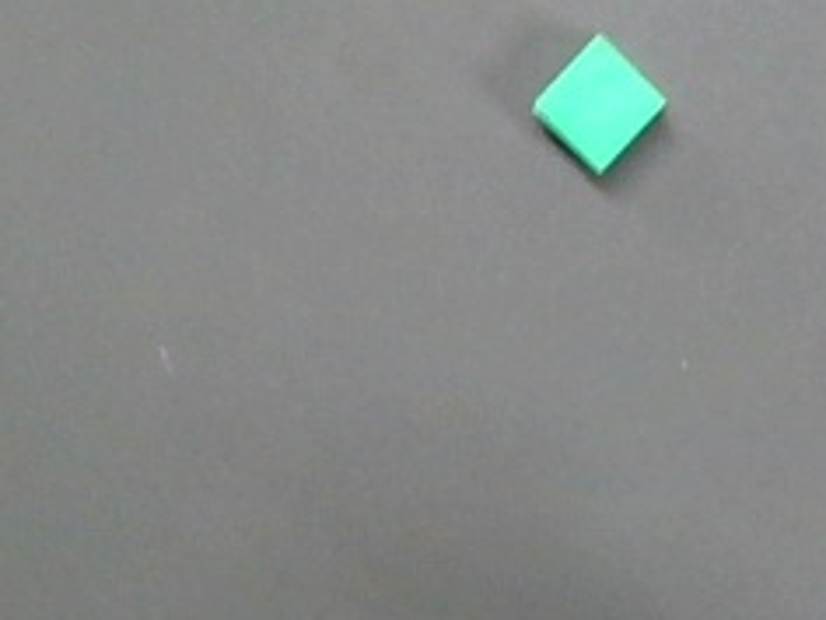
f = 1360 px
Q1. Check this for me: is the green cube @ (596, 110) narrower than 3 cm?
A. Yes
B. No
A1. B.

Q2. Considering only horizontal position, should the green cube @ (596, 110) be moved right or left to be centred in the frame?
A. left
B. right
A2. A.

